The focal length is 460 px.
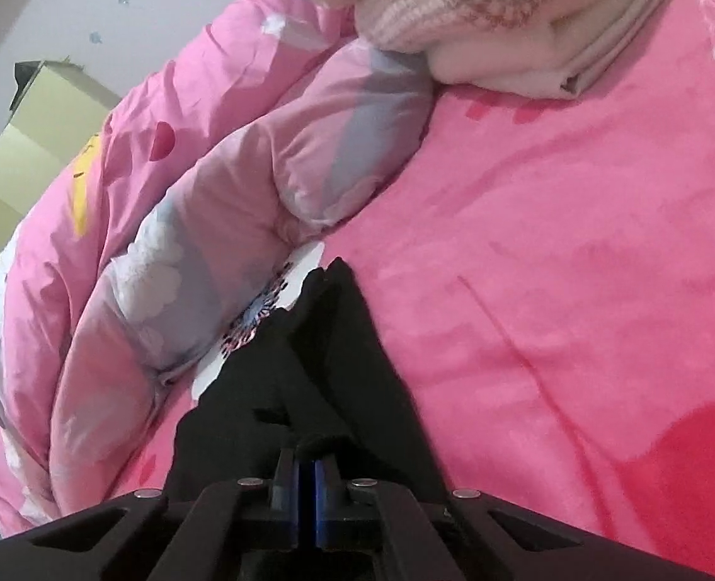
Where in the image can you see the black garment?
[312, 357]

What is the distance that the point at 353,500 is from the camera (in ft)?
0.303

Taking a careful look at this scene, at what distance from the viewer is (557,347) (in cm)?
16.3

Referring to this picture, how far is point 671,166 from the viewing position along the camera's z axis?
0.167m

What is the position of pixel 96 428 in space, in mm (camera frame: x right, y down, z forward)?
(-346, 178, 536)

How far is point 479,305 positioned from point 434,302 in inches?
1.45

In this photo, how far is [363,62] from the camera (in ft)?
1.598

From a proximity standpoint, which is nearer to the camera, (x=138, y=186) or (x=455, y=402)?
(x=455, y=402)

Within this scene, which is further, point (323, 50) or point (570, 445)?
point (323, 50)

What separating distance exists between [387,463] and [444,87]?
1.524ft

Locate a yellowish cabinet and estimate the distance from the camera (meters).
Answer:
(28,155), 1.829 meters

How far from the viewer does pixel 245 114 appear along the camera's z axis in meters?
0.509

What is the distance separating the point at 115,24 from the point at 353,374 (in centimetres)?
271.2

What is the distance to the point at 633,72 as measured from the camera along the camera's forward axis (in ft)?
0.763

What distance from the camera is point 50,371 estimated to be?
0.518m

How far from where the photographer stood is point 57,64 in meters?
1.867

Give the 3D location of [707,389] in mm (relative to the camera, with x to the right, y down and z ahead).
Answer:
(101, 24, 105)

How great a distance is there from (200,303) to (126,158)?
0.207 m

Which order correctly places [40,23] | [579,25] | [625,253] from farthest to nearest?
[40,23]
[579,25]
[625,253]
